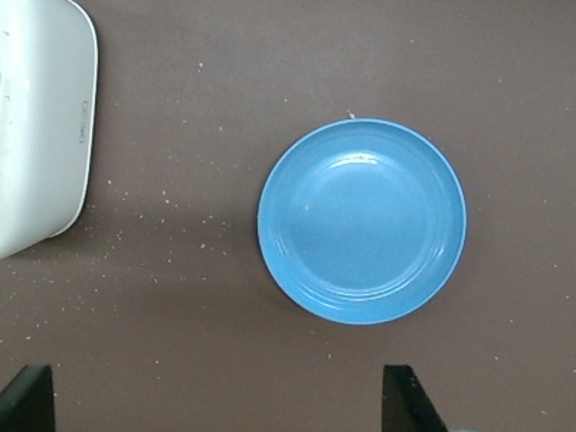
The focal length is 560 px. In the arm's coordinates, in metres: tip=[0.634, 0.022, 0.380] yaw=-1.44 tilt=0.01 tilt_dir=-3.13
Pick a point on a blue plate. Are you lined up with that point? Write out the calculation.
Blue plate: pixel (362, 221)
Going straight down, the gripper lands at: (246, 191)
Error right in the image: about 0.113 m
Error up in the image: about -0.030 m
Image right, in the arm's axes = (cos(yaw), sin(yaw)) = (cos(-1.44), sin(-1.44)) = (0.130, -0.991)
Image up, in the arm's axes = (-sin(yaw), cos(yaw)) = (0.991, 0.130)
Move = error right * image right + error up * image up = 0.113 * (0.130, -0.991) + (-0.030) * (0.991, 0.130) = (-0.015, -0.116) m
New position = tip + move = (0.634, 0.022) + (-0.015, -0.116) = (0.619, -0.094) m
Length of the move = sqrt((-0.015)^2 + (-0.116)^2) = 0.117 m
Lined up (within 0.02 m)? 0.117 >= 0.02, so no
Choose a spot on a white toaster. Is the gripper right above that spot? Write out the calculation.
White toaster: pixel (43, 102)
Going straight down, the gripper lands at: (246, 191)
Error right in the image: about -0.143 m
Error up in the image: about 0.088 m
Image right, in the arm's axes = (cos(yaw), sin(yaw)) = (cos(-1.44), sin(-1.44)) = (0.130, -0.991)
Image up, in the arm's axes = (-sin(yaw), cos(yaw)) = (0.991, 0.130)
Move = error right * image right + error up * image up = -0.143 * (0.130, -0.991) + 0.088 * (0.991, 0.130) = (0.069, 0.153) m
New position = tip + move = (0.634, 0.022) + (0.069, 0.153) = (0.703, 0.175) m
Length of the move = sqrt(0.069^2 + 0.153^2) = 0.168 m
Lined up (within 0.02 m)? 0.168 >= 0.02, so no
